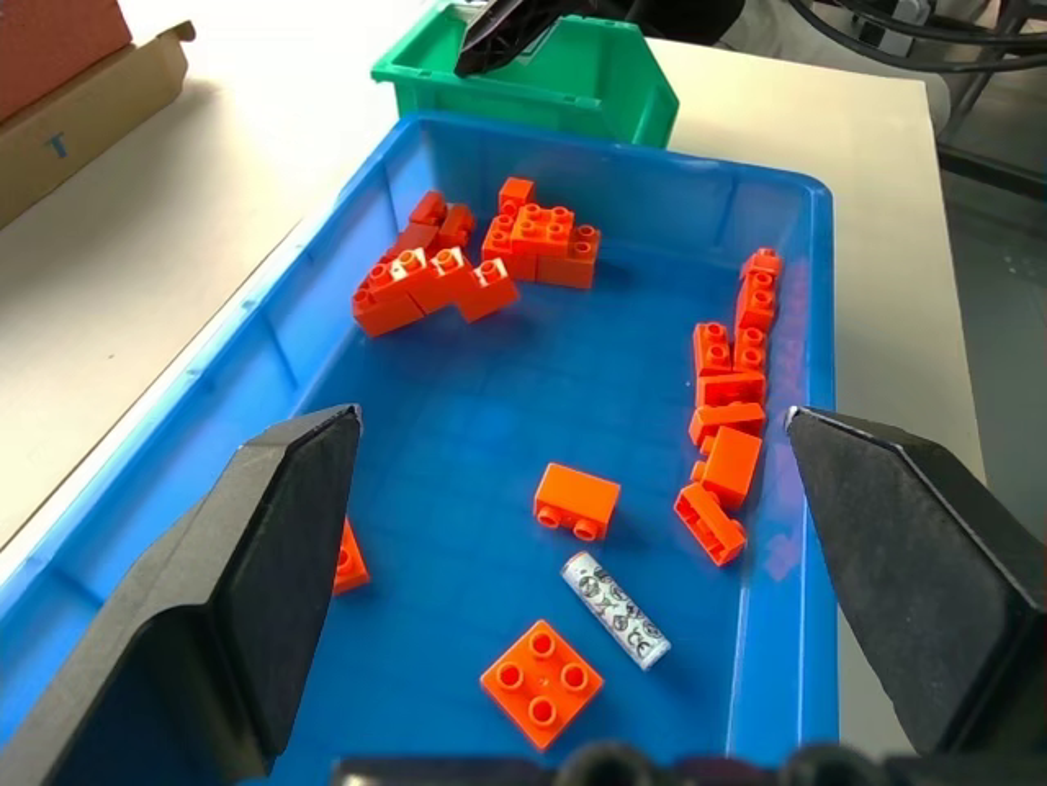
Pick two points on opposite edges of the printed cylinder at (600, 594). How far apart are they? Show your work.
Real size ≈ 4.5 cm
Edge pixels: (569, 559), (658, 659)
Apparent size = √((658 - 569)² + (659 - 559)²) = 134 px
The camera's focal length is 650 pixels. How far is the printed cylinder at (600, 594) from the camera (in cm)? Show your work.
Distance = focal length · real size / apparent size = 650 · 4.5 / 134 = 21.8 cm
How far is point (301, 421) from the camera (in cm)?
8.8
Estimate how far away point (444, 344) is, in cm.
31.6
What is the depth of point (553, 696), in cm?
20.4
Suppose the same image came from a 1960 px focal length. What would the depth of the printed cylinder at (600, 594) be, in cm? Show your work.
Distance = focal length · real size / apparent size = 1960 · 4.5 / 134 = 65.8 cm
